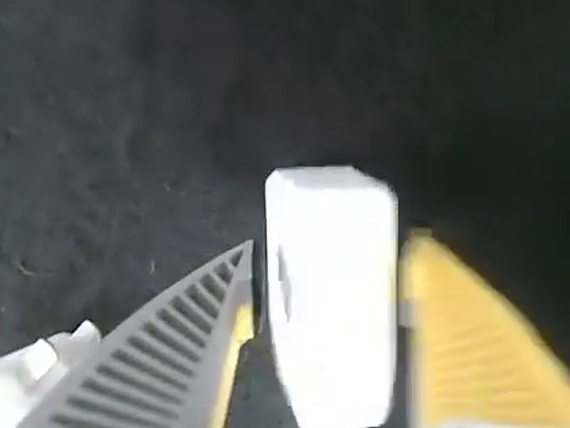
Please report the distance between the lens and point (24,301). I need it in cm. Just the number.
15.7
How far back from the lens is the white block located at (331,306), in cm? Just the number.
11.2
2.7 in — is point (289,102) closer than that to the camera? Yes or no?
No.
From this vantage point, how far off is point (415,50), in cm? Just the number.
12.5
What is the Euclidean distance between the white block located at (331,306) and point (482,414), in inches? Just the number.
1.4
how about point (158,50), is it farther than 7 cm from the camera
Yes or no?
Yes.
